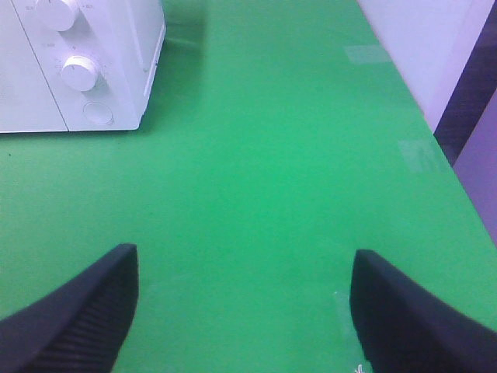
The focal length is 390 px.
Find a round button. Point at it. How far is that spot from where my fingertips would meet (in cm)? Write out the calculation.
Where the fingertips would meet: at (265, 303), depth ≈ 11.6 cm
Round button: at (57, 15), depth ≈ 38.4 cm
Forward = object depth - fingertip depth = 38.4 - 11.6 = 26.8 cm
Right of the fingertips ≈ -19.2 cm
Down from the fingertips ≈ -19.3 cm
Straight-line distance = √(forward² + right² + down²) = √(26.8² + (-19.2)² + (-19.3)²) = 38.2 cm
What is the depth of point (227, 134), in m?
0.535
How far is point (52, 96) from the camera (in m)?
0.471
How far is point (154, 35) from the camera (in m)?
0.605
